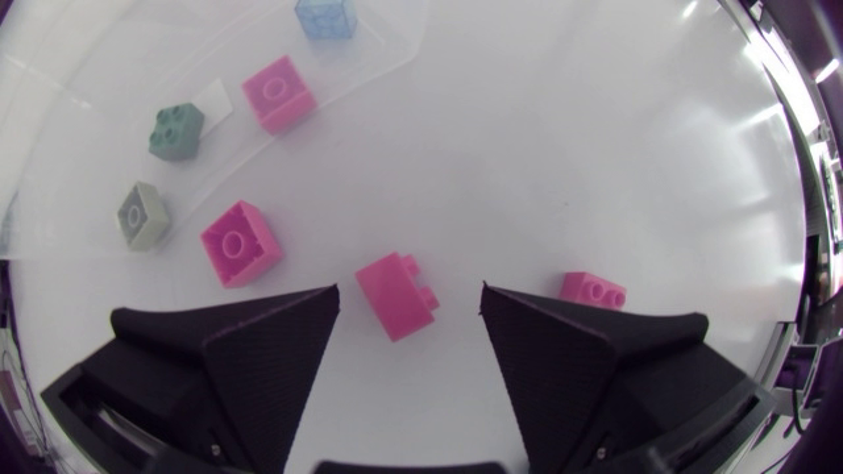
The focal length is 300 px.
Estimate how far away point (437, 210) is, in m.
0.148
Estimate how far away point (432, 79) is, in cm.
16.2
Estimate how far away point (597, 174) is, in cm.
15.1
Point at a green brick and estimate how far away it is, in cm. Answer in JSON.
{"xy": [174, 138], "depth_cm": 13.7}
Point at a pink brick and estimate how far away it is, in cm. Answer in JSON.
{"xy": [402, 303], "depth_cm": 11.1}
